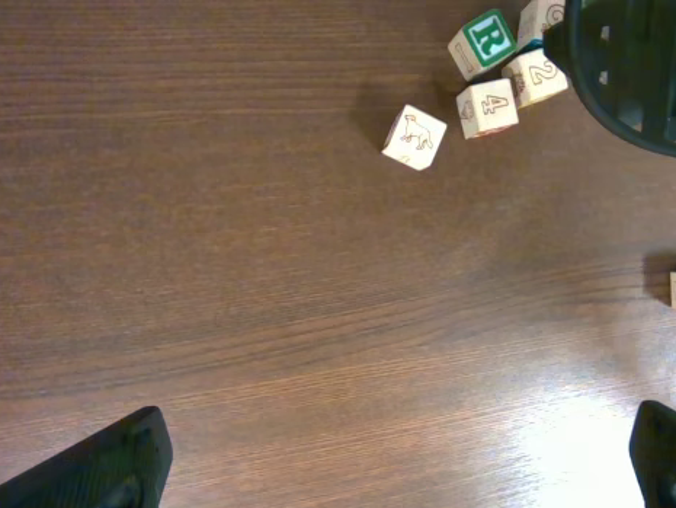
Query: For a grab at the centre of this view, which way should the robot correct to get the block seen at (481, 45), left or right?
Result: right
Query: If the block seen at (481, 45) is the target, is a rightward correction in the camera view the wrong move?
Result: no
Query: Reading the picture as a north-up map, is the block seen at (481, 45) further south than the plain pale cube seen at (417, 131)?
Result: no
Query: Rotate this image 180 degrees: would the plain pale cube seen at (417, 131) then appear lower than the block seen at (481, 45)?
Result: no
